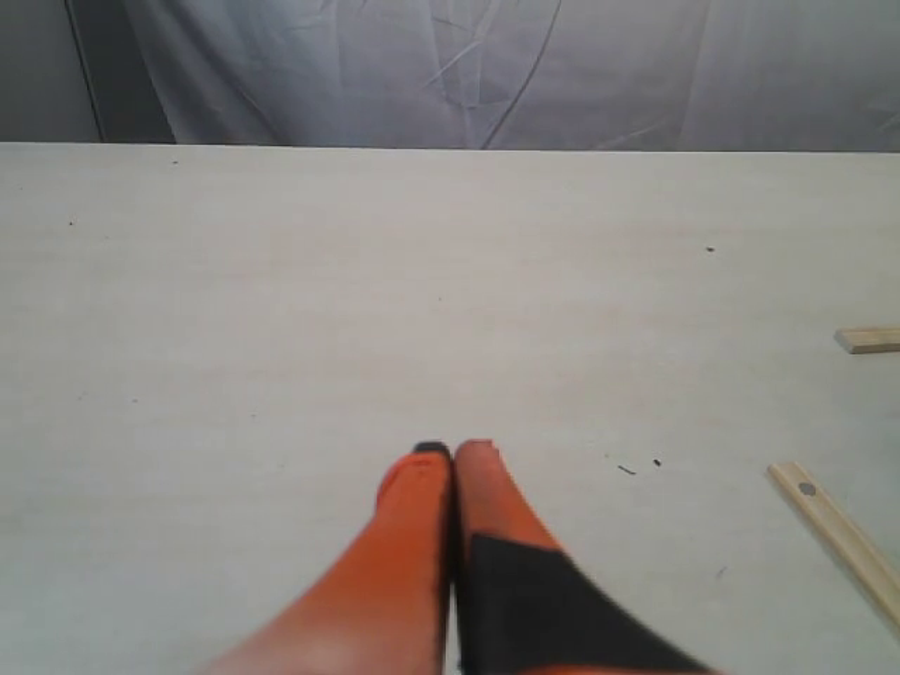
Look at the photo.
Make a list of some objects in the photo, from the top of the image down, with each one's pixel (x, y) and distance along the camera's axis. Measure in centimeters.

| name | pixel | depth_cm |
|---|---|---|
| gray plastic sheet | [598, 75] | 77.0 |
| wooden stick | [873, 339] | 44.2 |
| wooden stick | [881, 580] | 30.1 |

